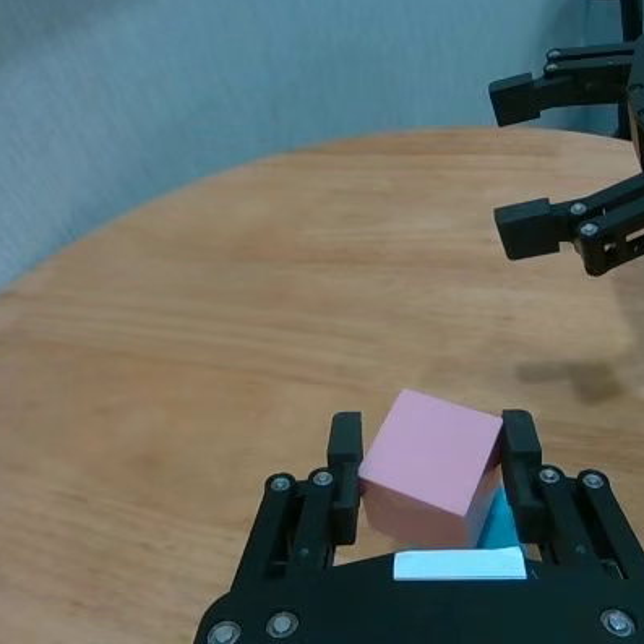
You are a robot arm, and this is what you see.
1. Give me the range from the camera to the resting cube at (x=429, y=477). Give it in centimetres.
16.0 centimetres
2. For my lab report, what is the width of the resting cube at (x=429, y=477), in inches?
1.4 inches
